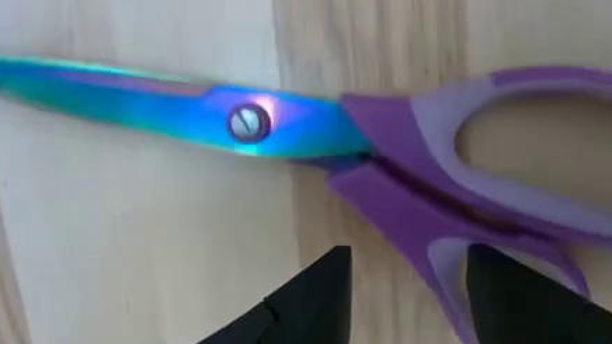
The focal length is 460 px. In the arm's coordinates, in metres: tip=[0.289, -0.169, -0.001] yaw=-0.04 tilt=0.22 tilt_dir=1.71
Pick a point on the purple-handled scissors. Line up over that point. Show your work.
Purple-handled scissors: at (383, 157)
Where the gripper would land: (414, 267)
Gap right in the image ≈ -0.008 m
Gap up in the image ≈ 0.027 m
Image right, in the arm's axes = (cos(yaw), sin(yaw)) = (cos(-0.04), sin(-0.04)) = (0.999, -0.040)
Image up, in the arm's axes = (-sin(yaw), cos(yaw)) = (0.040, 0.999)
Move = gap right * image right + gap up * image up = -0.008 * (0.999, -0.040) + 0.027 * (0.040, 0.999) = (-0.007, 0.027) m
New position = tip + move = (0.289, -0.169) + (-0.007, 0.027) = (0.282, -0.142) m
Distance to move = sqrt((-0.007)^2 + 0.027^2) = 0.028 m
Lined up before the move (within 0.02 m)? 0.028 >= 0.02, so no
